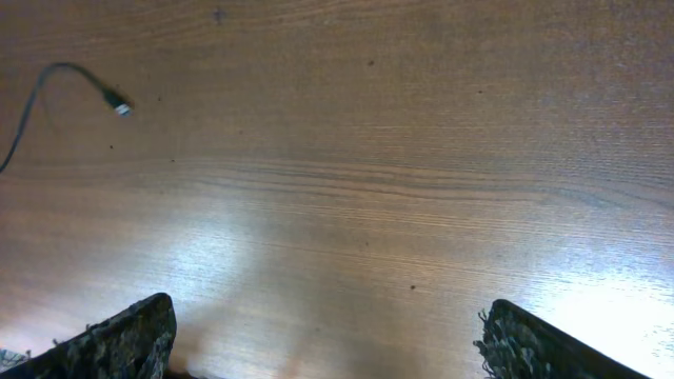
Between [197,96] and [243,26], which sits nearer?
[243,26]

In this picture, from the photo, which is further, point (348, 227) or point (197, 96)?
point (197, 96)

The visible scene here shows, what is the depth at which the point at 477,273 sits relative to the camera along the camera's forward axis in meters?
0.337

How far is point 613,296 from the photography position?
0.300 meters

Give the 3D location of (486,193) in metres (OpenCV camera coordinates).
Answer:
(0.140, 0.004, 0.315)

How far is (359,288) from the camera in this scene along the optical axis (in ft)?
1.274

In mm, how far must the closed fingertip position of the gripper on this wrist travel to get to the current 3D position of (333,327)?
348

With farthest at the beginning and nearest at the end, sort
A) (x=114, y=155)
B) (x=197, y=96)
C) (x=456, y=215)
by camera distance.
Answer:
(x=114, y=155) → (x=197, y=96) → (x=456, y=215)

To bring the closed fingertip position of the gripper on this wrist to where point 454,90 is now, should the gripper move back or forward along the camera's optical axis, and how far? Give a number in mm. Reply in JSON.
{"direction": "forward", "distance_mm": 207}

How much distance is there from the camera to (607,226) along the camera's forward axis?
28.8cm

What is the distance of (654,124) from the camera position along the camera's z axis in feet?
0.852

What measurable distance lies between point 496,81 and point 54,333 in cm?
84.8

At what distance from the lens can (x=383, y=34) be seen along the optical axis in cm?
31.0

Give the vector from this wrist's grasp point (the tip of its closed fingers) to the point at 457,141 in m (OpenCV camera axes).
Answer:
(0.113, -0.078, 0.217)

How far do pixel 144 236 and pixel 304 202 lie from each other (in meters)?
0.268

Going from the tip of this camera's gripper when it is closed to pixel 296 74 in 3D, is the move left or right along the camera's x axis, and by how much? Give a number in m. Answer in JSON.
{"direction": "left", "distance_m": 0.038}

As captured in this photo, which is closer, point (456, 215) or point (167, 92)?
point (456, 215)

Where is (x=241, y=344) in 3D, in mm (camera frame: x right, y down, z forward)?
(-130, 220, 479)

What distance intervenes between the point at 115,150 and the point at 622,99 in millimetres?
562

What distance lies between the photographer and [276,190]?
391mm

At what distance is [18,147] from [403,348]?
0.649 m

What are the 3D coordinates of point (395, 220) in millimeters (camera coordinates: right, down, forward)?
(63, 33, 352)

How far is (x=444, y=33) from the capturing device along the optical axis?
0.959 ft

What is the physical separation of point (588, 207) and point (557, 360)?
11.12 inches

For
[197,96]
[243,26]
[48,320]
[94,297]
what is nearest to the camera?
[243,26]

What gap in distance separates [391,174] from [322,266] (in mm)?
138

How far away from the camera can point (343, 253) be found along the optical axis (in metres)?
0.383
